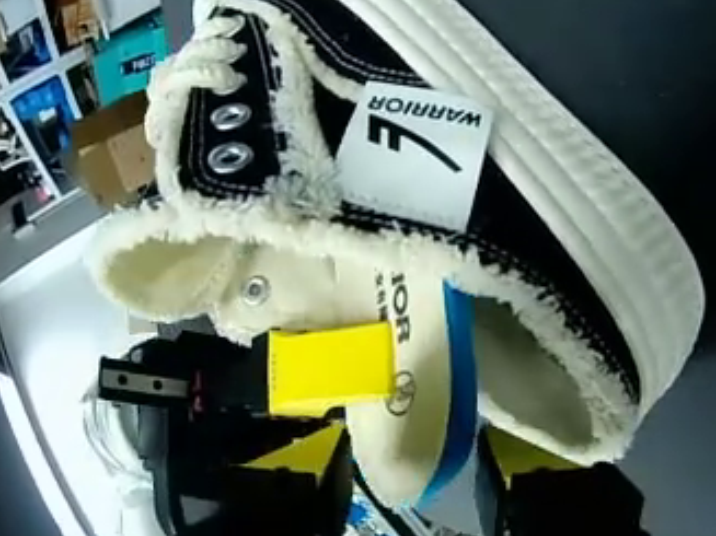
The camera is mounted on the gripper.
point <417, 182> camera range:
10.5 cm
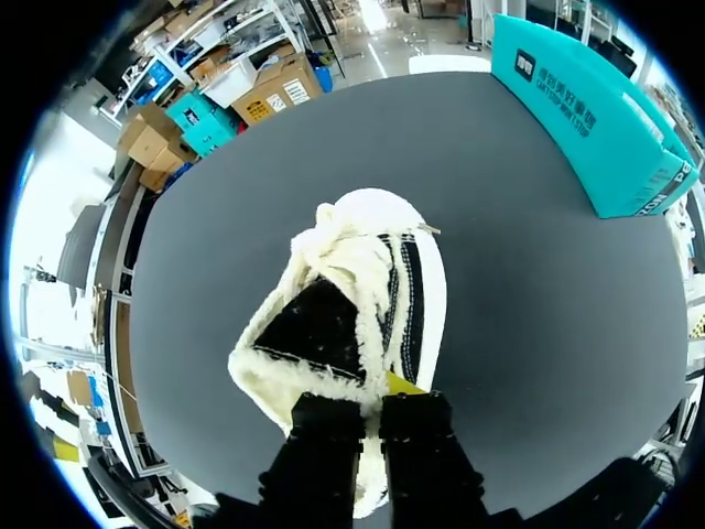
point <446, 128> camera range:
24.1 cm
